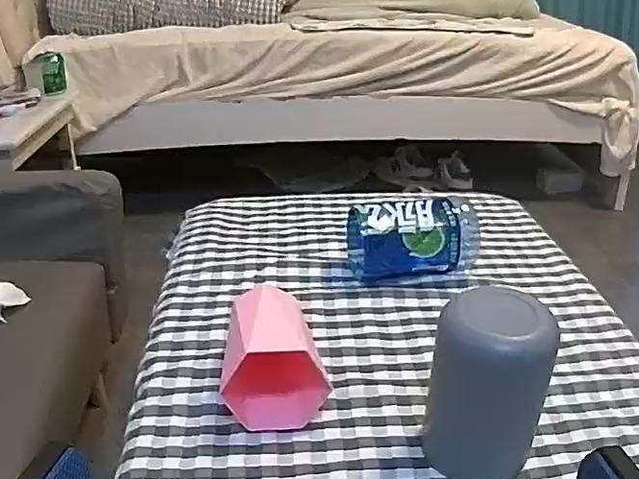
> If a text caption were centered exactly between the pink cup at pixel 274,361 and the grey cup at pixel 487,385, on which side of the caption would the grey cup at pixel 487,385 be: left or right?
Right.
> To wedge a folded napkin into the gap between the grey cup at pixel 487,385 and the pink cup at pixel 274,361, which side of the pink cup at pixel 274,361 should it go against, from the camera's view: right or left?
Right.
